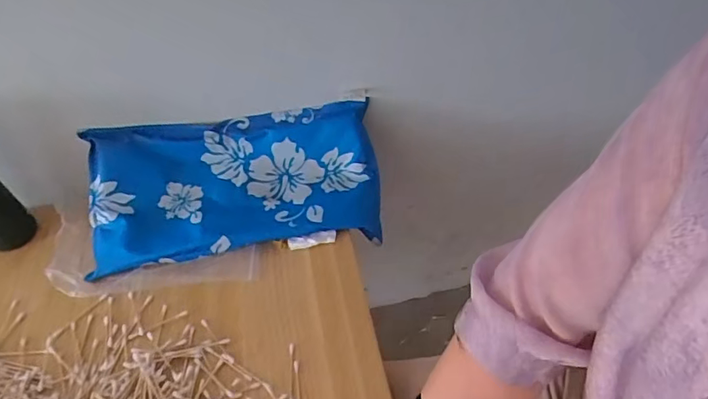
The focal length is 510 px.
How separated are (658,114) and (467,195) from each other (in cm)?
52.3

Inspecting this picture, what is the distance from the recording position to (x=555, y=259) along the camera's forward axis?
31.5cm

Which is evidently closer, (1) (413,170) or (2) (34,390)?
(2) (34,390)

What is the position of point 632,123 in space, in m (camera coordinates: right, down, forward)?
(0.146, -0.040, 0.266)

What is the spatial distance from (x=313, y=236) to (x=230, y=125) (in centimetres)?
17.2

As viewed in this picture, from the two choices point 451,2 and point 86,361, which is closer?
point 451,2

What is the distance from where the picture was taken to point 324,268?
594mm

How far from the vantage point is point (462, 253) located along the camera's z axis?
89.8 cm

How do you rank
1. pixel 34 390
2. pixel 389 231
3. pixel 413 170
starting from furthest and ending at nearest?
pixel 389 231 > pixel 413 170 > pixel 34 390

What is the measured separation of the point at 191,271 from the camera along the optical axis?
1.956 feet

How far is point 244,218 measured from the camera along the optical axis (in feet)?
2.01

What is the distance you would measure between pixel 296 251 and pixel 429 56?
26.8 cm

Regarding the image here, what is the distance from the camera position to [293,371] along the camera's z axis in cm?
52.4

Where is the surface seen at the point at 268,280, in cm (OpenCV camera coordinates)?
(-9.9, 9.3, 59.0)

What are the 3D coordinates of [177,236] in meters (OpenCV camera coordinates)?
(-0.208, 0.043, 0.602)

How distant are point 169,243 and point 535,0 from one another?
0.47 m

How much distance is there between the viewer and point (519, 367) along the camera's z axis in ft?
1.16

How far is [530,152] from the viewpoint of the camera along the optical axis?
0.72 meters

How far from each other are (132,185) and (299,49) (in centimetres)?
27.8

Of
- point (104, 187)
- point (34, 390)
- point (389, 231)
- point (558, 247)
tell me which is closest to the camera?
point (558, 247)

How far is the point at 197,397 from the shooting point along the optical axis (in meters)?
0.51

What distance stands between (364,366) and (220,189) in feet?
0.91

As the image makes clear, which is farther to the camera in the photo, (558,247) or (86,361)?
(86,361)
